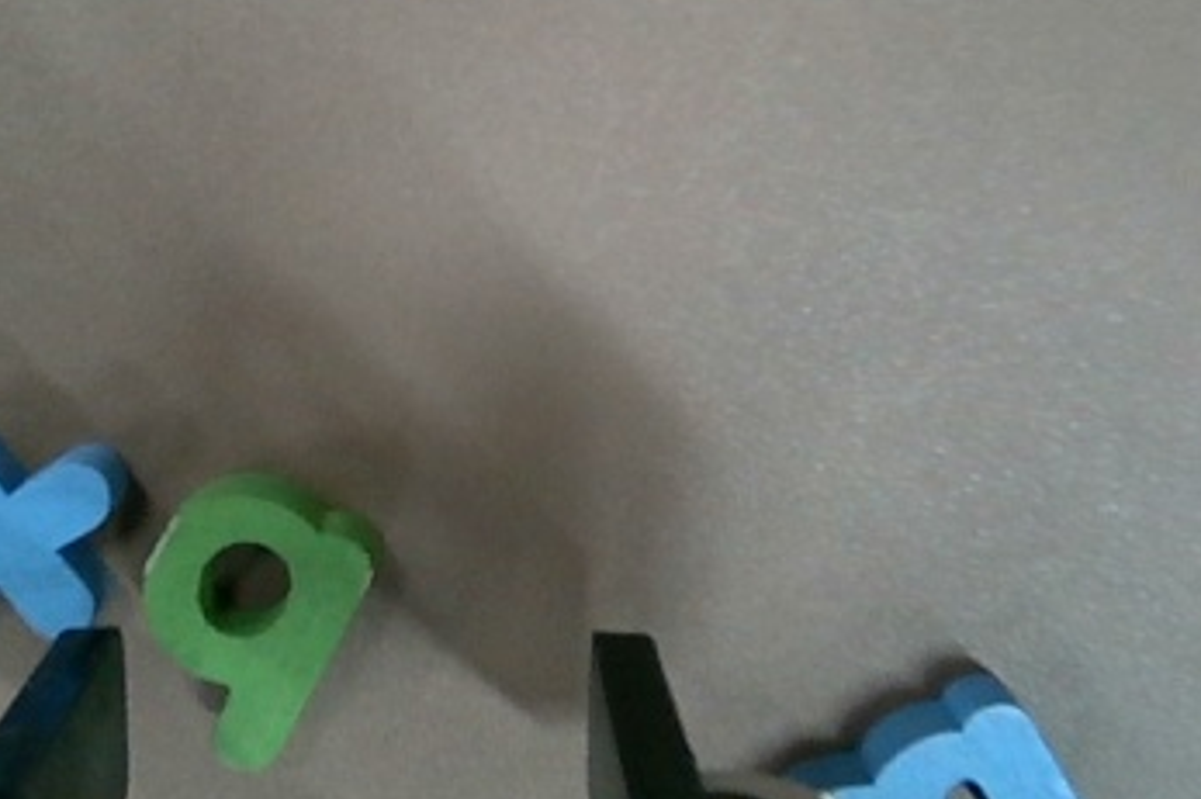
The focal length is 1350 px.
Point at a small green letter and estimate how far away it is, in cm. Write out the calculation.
Location: (268, 655)
Edges: (149, 567), (329, 657)
Size in the image = √((329 - 149)² + (657 - 567)²) = 201 px
True size ≈ 2.3 cm
Depth = focal length · true size / size in the image = 1350 · 2.3 / 201 = 15.4 cm
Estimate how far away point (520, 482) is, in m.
0.160
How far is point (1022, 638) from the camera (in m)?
0.162
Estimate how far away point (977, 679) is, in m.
0.162
